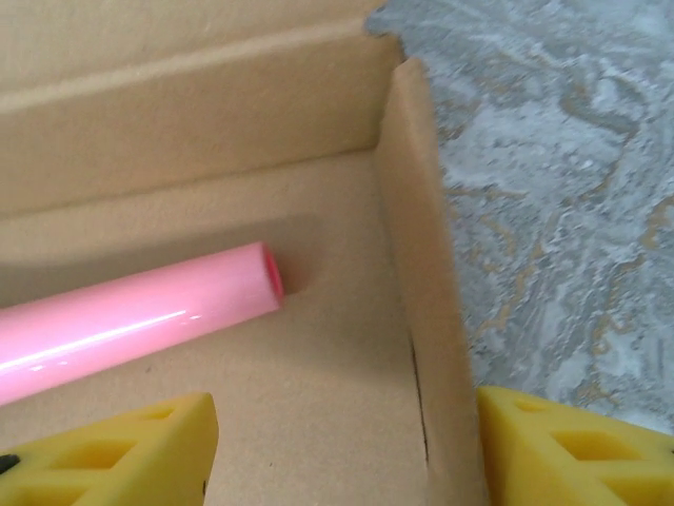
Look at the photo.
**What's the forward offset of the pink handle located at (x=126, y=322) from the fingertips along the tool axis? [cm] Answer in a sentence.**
In the gripper's forward direction, the gap from the tips to the pink handle located at (x=126, y=322) measures 2.9 centimeters.

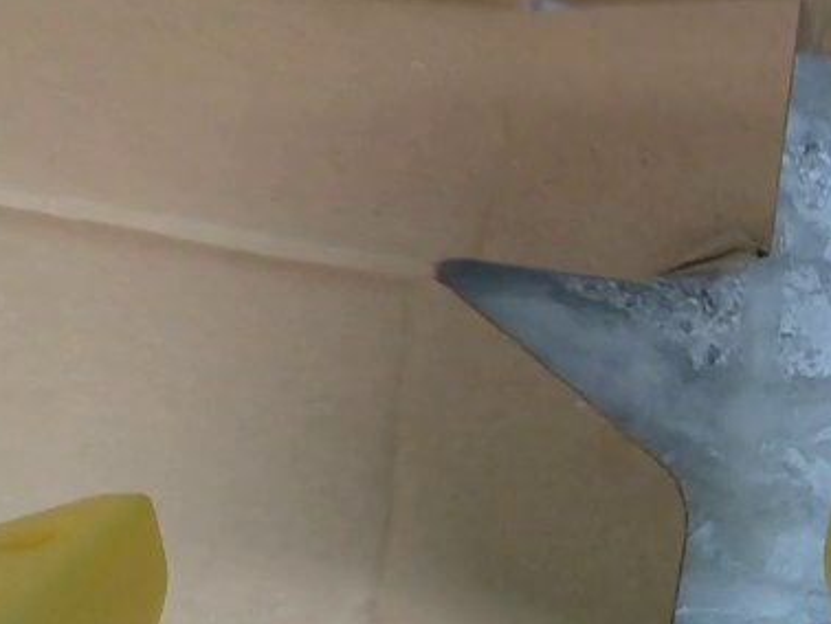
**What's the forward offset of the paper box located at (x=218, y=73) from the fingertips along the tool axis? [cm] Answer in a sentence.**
In the gripper's forward direction, the gap from the tips to the paper box located at (x=218, y=73) measures 10.4 centimeters.

